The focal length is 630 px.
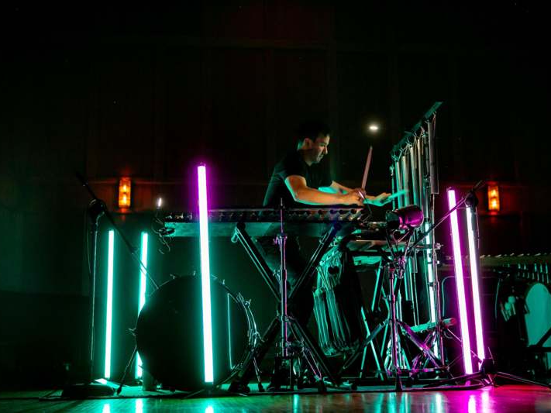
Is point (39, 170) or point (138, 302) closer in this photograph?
point (138, 302)

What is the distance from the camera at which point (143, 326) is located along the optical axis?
3862 millimetres

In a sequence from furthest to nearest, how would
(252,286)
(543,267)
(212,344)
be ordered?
1. (252,286)
2. (543,267)
3. (212,344)

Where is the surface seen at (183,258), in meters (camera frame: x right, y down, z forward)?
(-1.11, 0.63, 7.56)

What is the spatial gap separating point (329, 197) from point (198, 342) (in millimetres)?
1320

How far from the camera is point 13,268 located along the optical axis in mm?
7576

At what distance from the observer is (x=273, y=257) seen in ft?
15.0

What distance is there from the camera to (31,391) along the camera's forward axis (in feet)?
15.9

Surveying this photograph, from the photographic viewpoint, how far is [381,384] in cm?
429

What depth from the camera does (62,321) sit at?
6.58 m

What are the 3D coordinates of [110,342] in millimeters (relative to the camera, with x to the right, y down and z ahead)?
(-1288, 1065, 4892)

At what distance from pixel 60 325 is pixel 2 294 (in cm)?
71

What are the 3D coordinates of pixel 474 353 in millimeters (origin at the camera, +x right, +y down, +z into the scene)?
(1391, 1028, 4381)

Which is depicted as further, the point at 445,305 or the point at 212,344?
the point at 445,305

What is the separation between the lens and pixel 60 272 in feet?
25.3

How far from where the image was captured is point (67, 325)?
6527 mm

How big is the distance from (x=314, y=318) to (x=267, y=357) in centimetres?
74

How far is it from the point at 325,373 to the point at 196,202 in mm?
1437

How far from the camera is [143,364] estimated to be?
12.7 feet

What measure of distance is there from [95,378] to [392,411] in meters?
3.52

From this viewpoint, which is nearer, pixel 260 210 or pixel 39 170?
pixel 260 210

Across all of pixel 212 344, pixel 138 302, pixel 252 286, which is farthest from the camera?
pixel 252 286

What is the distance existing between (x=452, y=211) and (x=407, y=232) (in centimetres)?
34
